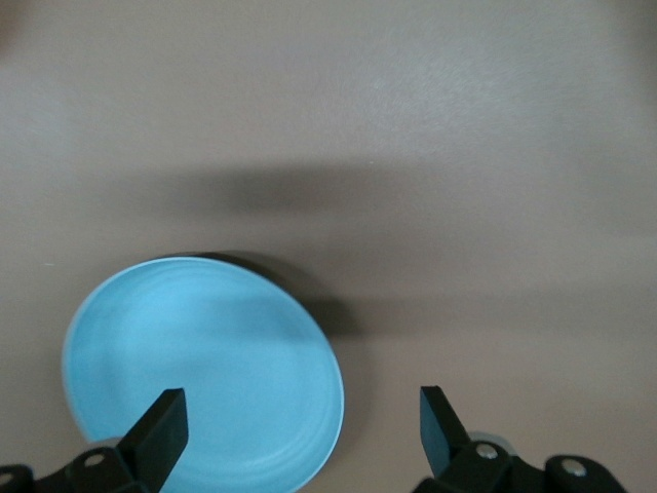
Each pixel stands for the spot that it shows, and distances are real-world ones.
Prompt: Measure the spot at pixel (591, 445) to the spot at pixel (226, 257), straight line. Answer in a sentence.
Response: Measured point to point, the spot at pixel (591, 445) and the spot at pixel (226, 257) are 29.6 cm apart.

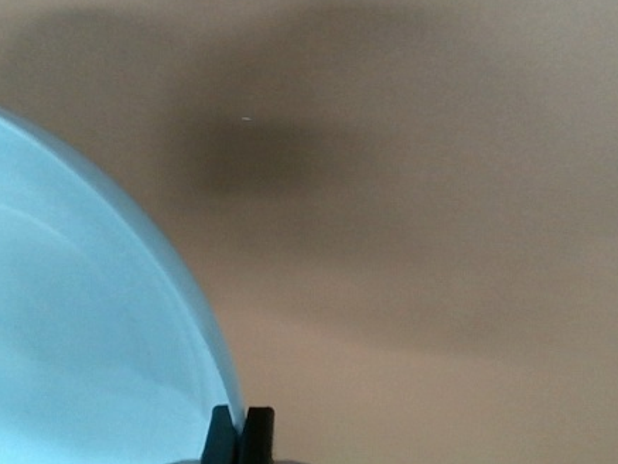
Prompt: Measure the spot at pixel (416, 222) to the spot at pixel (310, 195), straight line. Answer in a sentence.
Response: Measured point to point, the spot at pixel (416, 222) and the spot at pixel (310, 195) are 5.9 cm apart.

